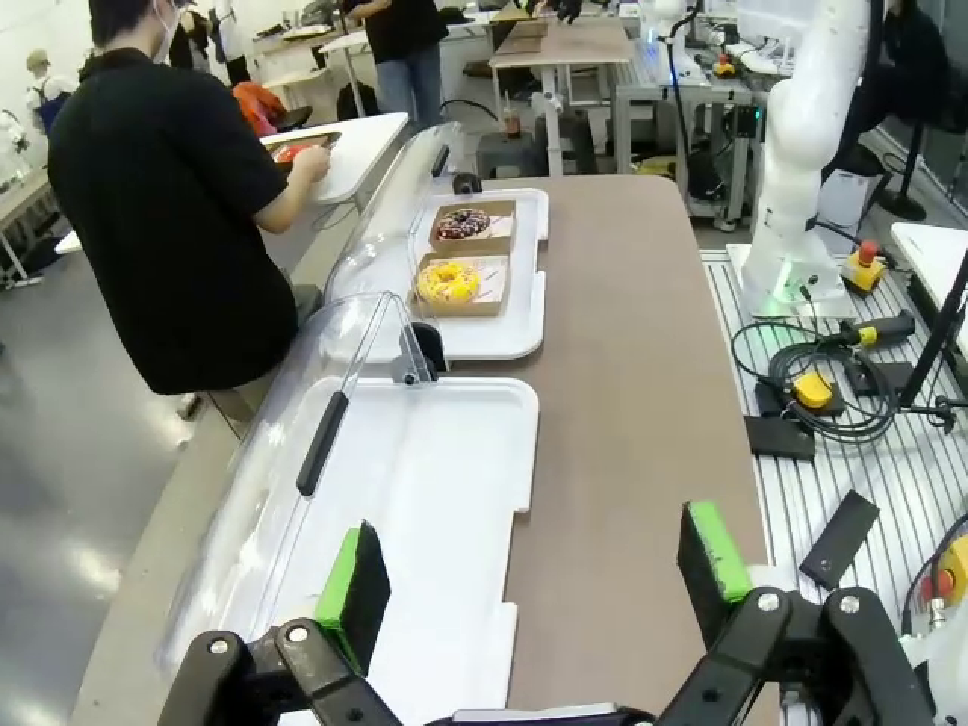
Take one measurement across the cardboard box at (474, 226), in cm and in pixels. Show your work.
Real size ≈ 14.0 cm
Edges: (431, 226), (513, 226)
Apparent size = 513 − 431 = 82 px
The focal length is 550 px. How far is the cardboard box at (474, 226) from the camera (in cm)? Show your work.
Depth = focal length × real size ÷ apparent size = 550 × 14.0 ÷ 82 = 93.9 cm
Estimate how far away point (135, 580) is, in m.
1.49
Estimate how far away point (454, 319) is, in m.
0.77
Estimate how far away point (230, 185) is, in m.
0.78
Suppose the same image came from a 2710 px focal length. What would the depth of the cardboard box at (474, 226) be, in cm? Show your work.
Depth = focal length × real size ÷ apparent size = 2710 × 14.0 ÷ 82 = 462.7 cm
